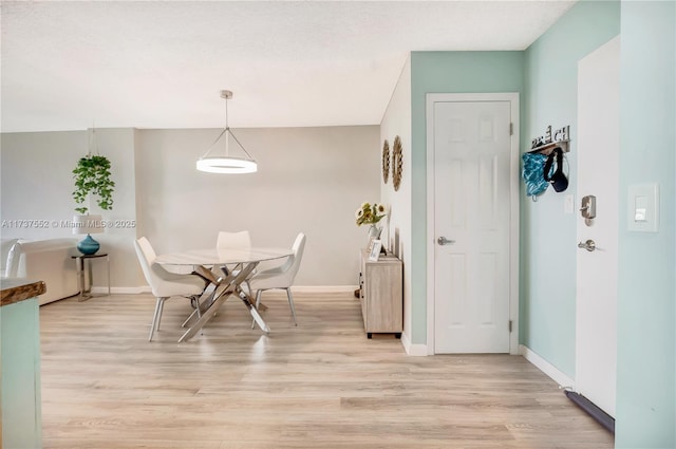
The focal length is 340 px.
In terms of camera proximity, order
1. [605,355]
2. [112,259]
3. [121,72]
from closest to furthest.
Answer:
[605,355] → [121,72] → [112,259]

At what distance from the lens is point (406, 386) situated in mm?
2279

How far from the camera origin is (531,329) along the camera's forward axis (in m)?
2.65

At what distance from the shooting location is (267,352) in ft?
9.37

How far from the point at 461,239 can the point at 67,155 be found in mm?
5801

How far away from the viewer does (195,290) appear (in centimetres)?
329

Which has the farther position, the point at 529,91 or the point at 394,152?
the point at 394,152

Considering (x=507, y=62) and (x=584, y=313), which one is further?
(x=507, y=62)

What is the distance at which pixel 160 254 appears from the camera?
5.11m

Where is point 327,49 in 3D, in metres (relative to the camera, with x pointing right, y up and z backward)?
(-0.08, 1.37, -2.68)

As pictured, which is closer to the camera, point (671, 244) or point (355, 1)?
point (671, 244)

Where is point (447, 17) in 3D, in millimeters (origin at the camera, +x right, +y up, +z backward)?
(712, 1349, -2238)

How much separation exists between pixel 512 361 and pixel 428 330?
2.18 ft

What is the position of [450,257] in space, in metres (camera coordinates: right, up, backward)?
(0.90, -0.26, -2.76)

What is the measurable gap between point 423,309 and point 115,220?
4579 millimetres

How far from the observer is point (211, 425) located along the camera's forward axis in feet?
6.15

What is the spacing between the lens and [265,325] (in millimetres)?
3281

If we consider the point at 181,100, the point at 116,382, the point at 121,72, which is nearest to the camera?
the point at 116,382

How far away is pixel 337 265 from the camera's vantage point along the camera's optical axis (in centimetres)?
509

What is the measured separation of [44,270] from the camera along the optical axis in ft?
14.3

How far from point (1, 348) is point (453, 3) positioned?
2643 millimetres

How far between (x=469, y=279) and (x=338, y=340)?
127 cm

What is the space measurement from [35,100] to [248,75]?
2.67 metres
